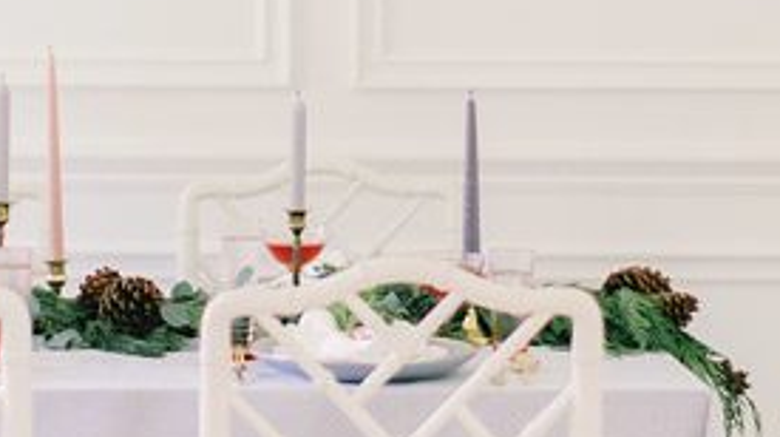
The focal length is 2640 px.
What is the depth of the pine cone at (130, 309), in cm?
345.6
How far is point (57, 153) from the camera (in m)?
3.518
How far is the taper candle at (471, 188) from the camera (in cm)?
325.0
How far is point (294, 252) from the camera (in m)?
3.465
